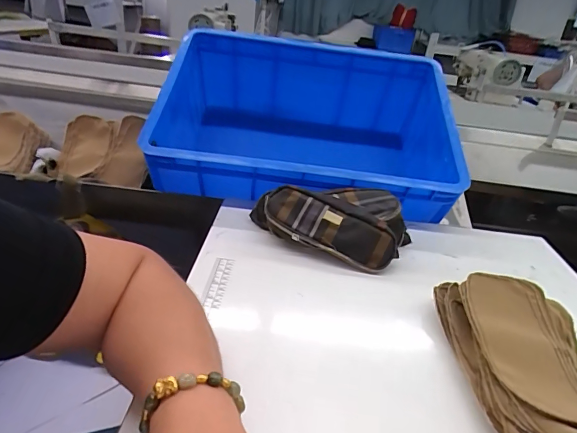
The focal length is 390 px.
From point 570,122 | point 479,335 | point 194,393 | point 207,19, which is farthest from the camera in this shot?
point 207,19

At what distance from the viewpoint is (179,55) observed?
0.743 m

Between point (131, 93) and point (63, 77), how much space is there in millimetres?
173

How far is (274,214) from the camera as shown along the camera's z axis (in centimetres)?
52.7

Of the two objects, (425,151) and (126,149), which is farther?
(425,151)

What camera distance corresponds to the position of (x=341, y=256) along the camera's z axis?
0.512 metres

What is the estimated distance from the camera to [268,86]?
0.899 metres

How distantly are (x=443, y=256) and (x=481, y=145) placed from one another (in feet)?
1.696

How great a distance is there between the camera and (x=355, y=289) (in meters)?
0.493

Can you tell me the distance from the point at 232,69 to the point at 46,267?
2.178ft

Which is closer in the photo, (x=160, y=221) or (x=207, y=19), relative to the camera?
(x=160, y=221)

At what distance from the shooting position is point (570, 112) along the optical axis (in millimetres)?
948

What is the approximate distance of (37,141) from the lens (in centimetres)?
74.4

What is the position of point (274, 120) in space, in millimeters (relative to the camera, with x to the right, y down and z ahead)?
(-32, -230, 930)

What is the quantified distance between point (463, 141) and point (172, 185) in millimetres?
700

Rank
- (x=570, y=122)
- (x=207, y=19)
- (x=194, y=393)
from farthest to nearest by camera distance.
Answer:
(x=207, y=19) → (x=570, y=122) → (x=194, y=393)

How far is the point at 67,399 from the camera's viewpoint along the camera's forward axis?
688mm

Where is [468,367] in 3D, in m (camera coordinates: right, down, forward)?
(0.173, 0.145, 0.373)

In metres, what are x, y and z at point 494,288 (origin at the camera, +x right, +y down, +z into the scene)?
(0.231, 0.080, 0.435)

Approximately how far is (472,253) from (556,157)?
22.23 inches

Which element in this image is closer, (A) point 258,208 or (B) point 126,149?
(A) point 258,208

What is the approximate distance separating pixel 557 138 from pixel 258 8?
129.6 cm

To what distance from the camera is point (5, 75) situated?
3.046 ft
